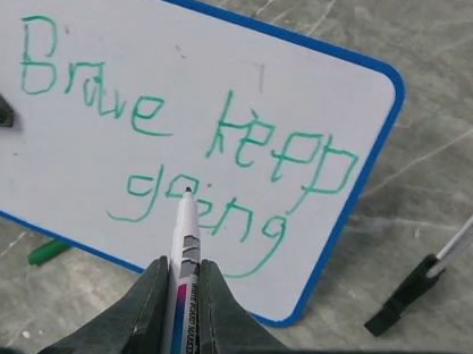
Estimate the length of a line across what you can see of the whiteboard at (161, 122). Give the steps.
Physical size ≈ 20.8 cm
Opposite edges: (115, 262), (201, 4)
Size in the image = √((201 − 115)² + (262 − 4)²) = 272 px
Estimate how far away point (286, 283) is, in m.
0.34
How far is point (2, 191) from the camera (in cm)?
37.9
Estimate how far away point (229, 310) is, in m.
0.10
